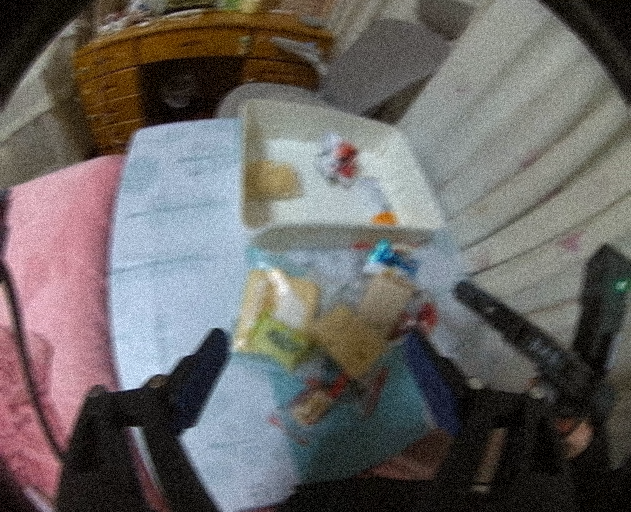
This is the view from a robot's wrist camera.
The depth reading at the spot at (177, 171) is 13.0 inches.
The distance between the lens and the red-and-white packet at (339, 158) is 14.8 inches.
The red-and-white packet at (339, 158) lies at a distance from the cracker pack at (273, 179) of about 4.8 inches.
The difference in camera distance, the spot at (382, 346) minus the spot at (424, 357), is 7.9 inches.
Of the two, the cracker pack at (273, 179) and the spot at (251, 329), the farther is the cracker pack at (273, 179).
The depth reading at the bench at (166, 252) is 11.3 inches.
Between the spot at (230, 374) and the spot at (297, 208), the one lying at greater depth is the spot at (297, 208).
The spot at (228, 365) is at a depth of 10.6 inches.
